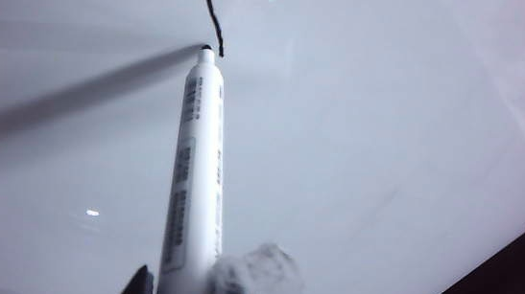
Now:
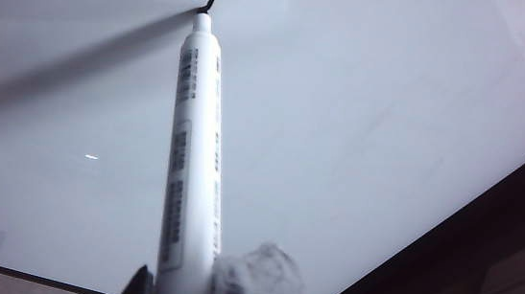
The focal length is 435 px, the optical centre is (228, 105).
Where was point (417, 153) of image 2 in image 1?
[427, 223]
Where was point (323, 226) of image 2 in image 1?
[338, 290]
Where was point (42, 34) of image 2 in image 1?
[96, 116]
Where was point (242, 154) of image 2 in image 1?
[265, 222]
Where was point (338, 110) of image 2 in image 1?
[355, 184]
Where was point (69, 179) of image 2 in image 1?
[97, 243]
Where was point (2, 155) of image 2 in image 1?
[36, 220]
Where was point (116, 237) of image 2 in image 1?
out of view
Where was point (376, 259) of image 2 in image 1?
out of view
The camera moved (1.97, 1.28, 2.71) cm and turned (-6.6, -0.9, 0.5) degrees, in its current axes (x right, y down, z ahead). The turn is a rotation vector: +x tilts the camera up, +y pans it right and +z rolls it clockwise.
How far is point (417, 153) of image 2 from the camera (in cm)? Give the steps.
Same point in image 1: (427, 223)
Lens distortion: small
Corrected for the turn = (427, 223) rotated by (6.6, 0.9, -0.5) degrees = (431, 170)
Parallax in y = 170 - 153 = 17 px
Pixels from centre = 170 - 105 = 65 px
Depth = (focal length · move down - pixels from centre · move ahead) / parallax = (435 · 1.28 - 65 · 2.71) / 17 = (556.8 - 176.15) / 17 = 380.65 / 17 = 22.4 cm
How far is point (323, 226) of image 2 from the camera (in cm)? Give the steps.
Same point in image 1: (338, 290)
Lens distortion: small
Corrected for the turn = (338, 290) rotated by (6.6, 0.9, -0.5) degrees = (342, 233)
Parallax in x = 342 - 323 = 19 px
Pixels from centre = 342 - 228 = 114 px
Depth = (focal length · move right - pixels from centre · move ahead) / parallax = (435 · 1.97 - 114 · 2.71) / 19 = (856.95 - 308.94) / 19 = 548.01 / 19 = 28.8 cm
